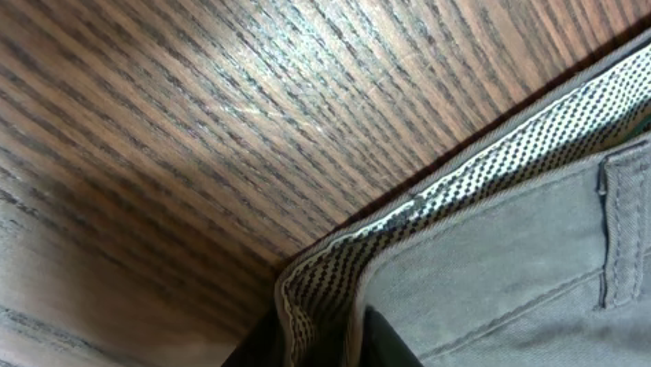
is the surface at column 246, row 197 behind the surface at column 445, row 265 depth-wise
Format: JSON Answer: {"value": false}
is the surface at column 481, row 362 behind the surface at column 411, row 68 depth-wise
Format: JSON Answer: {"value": true}
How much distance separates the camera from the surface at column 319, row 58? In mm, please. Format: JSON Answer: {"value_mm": 77}
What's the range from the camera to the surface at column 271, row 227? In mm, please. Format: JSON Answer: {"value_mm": 87}
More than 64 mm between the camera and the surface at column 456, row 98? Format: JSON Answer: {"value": true}
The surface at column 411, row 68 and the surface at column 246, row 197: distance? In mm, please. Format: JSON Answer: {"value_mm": 39}
